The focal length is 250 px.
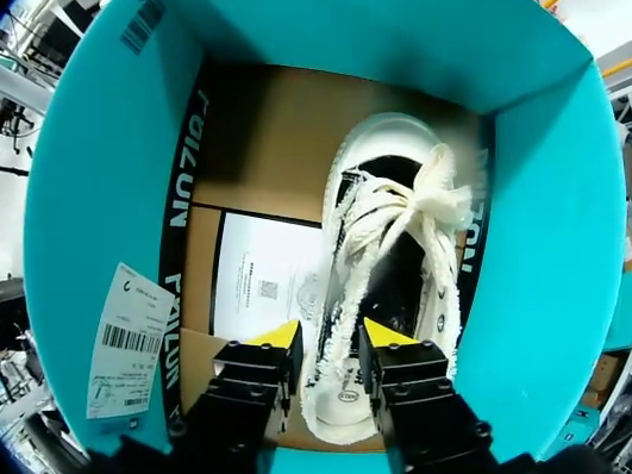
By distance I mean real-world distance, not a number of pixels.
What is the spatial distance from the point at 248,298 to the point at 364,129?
0.16 m

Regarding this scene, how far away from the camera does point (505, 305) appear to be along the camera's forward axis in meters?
0.14

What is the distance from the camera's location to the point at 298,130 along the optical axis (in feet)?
0.65

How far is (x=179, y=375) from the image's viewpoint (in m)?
0.20

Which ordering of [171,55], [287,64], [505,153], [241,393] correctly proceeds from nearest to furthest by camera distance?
[241,393], [171,55], [505,153], [287,64]

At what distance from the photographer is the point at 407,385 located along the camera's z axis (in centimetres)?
7.0

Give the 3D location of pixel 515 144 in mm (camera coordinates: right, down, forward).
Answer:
(158, -74, 142)

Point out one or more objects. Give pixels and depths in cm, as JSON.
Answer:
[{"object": "paper sheet", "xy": [266, 276], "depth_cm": 20.5}]

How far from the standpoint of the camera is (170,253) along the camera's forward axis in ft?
0.58

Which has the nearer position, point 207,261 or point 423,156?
point 423,156

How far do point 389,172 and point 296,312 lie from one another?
0.444 ft

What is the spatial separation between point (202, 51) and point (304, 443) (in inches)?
15.47

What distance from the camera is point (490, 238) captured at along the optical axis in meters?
0.16

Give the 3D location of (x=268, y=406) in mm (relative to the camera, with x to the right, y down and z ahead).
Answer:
(-15, 52, 63)

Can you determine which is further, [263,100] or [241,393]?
[263,100]

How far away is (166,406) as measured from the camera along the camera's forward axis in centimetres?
16.9

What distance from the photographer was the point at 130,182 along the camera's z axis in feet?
0.39

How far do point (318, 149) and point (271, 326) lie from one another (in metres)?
0.16
